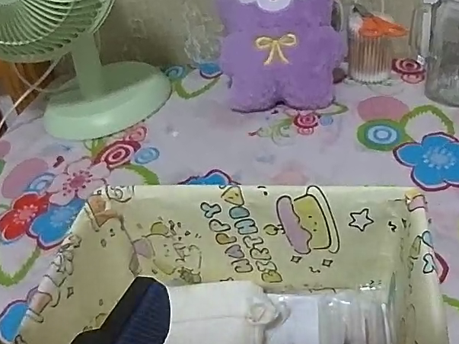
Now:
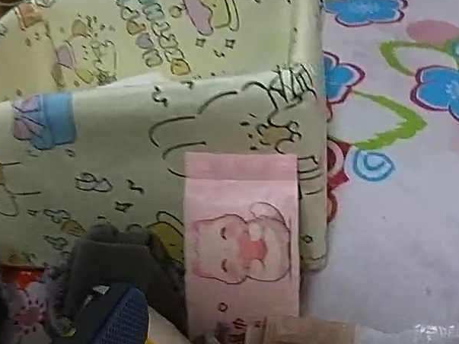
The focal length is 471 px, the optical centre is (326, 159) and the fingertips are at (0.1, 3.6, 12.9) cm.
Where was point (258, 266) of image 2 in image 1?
out of view
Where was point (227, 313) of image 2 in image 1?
out of view
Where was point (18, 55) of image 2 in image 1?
[94, 259]
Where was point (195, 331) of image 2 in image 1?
out of view
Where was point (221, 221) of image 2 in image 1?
out of view
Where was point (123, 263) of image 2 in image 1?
out of view
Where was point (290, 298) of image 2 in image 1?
out of view
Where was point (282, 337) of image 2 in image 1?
out of view
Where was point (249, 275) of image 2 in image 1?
out of view
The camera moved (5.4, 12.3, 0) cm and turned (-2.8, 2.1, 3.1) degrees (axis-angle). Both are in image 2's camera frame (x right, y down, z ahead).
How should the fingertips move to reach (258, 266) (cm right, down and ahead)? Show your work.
Match in image 1: out of view, so can't triangulate
Depth ~ 15.7 cm
Right of the camera = (x - centre x) * depth / focal length = (258 - 326) * 15.7 / 471 = -2.3 cm
Down from the camera = (y - centre y) * depth / focal length = (266 - 159) * 15.7 / 471 = 3.6 cm
Offset = (right, down, depth) - fingertips = (-2.3, 3.6, 15.7) - (0.1, 3.6, 12.9) = (-2.4, 0.0, 2.8) cm
Between the fingers? no
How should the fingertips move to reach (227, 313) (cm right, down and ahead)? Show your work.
Match in image 1: out of view, so can't triangulate
Depth ~ 15.6 cm
Right of the camera ~ -3.4 cm
Down from the camera ~ 5.4 cm
Offset = (right, down, depth) - fingertips = (-3.4, 5.4, 15.6) - (0.1, 3.6, 12.9) = (-3.5, 1.8, 2.7) cm
Between the fingers? no
